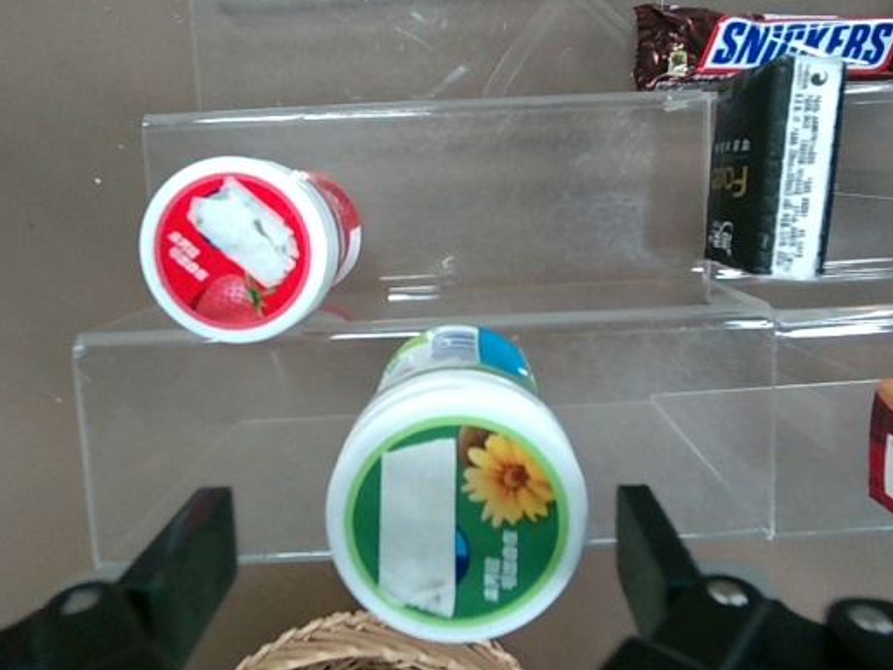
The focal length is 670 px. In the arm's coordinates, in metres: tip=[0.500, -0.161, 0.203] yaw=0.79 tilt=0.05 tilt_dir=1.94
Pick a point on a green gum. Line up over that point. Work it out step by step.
Green gum: at (457, 499)
Spot straight below the gripper: (428, 495)
Offset right in the picture: about 0.006 m
Offset up in the picture: about 0.008 m
Picture right, in the arm's axes = (cos(yaw), sin(yaw)) = (cos(0.79), sin(0.79)) = (0.704, 0.710)
Picture up, in the arm's axes = (-sin(yaw), cos(yaw)) = (-0.710, 0.704)
Move = offset right * picture right + offset up * picture up = 0.006 * (0.704, 0.710) + 0.008 * (-0.710, 0.704) = (-0.001, 0.010) m
New position = tip + move = (0.500, -0.161) + (-0.001, 0.010) = (0.499, -0.151) m
Distance to move = sqrt((-0.001)^2 + 0.010^2) = 0.010 m
Lined up to begin with (within 0.02 m)? 0.010 < 0.02, so yes
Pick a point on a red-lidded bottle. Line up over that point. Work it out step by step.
Red-lidded bottle: at (246, 248)
Spot straight below the gripper: (428, 495)
Offset right in the picture: about -0.053 m
Offset up in the picture: about 0.056 m
Picture right, in the arm's axes = (cos(yaw), sin(yaw)) = (cos(0.79), sin(0.79)) = (0.704, 0.710)
Picture up, in the arm's axes = (-sin(yaw), cos(yaw)) = (-0.710, 0.704)
Move = offset right * picture right + offset up * picture up = -0.053 * (0.704, 0.710) + 0.056 * (-0.710, 0.704) = (-0.077, 0.002) m
New position = tip + move = (0.500, -0.161) + (-0.077, 0.002) = (0.423, -0.159) m
Distance to move = sqrt((-0.077)^2 + 0.002^2) = 0.077 m
Lined up to begin with (within 0.02 m)? 0.077 >= 0.02, so no
